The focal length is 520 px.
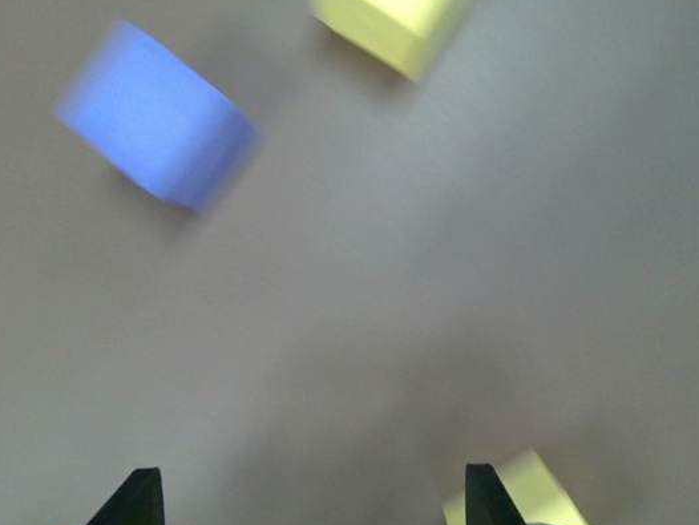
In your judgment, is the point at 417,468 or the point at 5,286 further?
the point at 5,286

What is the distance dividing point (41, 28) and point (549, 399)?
0.377 meters

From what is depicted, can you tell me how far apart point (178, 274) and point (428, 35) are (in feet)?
0.632

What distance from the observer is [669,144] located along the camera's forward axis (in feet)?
0.942

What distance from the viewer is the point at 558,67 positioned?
0.961 ft

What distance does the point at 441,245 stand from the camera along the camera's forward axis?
0.971 ft

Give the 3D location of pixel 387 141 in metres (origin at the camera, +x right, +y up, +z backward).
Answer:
(0.022, 0.069, -0.300)

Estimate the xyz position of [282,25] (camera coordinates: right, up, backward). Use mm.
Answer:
(-39, 139, -307)

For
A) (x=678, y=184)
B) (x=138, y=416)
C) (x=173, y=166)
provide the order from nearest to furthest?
(x=173, y=166) → (x=678, y=184) → (x=138, y=416)

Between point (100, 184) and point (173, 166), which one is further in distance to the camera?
point (100, 184)

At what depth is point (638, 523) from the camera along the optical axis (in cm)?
28.5

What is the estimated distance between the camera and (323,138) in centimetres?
30.4

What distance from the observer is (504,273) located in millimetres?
293

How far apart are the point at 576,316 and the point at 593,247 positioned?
0.040 m

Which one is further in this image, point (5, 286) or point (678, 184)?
point (5, 286)

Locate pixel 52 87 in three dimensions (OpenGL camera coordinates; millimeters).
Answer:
(-183, 108, -318)

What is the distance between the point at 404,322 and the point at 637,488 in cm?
16.3

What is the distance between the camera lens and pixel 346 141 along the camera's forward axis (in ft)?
0.993

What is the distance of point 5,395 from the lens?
1.042 ft

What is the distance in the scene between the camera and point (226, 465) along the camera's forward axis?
30.4 cm

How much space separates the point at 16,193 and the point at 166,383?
15.2cm

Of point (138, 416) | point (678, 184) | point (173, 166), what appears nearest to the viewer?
point (173, 166)

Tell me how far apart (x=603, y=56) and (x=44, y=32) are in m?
0.332
